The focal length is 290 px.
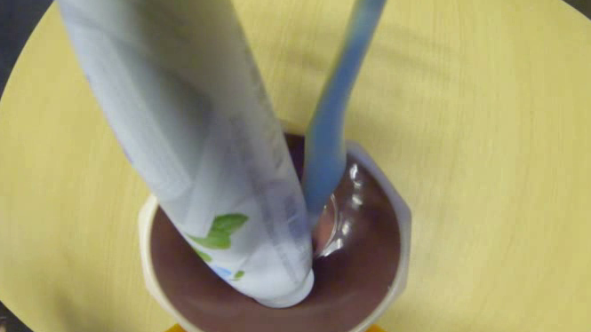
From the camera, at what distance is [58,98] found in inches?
9.23

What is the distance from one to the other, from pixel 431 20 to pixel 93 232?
0.40 m

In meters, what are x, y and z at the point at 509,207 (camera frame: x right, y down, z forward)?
(0.188, 0.040, 0.195)

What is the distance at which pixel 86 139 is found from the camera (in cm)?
22.6

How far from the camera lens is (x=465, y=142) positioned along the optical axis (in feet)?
0.67

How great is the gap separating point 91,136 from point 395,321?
33.8cm

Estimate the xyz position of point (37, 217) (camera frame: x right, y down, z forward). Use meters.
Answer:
(-0.297, 0.068, 0.224)

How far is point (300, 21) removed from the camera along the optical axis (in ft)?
0.74

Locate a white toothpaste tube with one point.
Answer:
[167, 73]

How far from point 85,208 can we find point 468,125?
1.175 ft

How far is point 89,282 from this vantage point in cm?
21.4

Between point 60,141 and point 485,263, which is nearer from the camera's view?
point 485,263

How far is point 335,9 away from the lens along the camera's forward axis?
224 millimetres

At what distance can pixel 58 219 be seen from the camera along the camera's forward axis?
22.1cm

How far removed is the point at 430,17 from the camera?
217 mm

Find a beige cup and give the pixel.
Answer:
(385, 284)

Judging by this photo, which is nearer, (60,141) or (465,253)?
(465,253)

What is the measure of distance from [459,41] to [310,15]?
0.14 meters

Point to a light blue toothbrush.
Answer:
(345, 80)
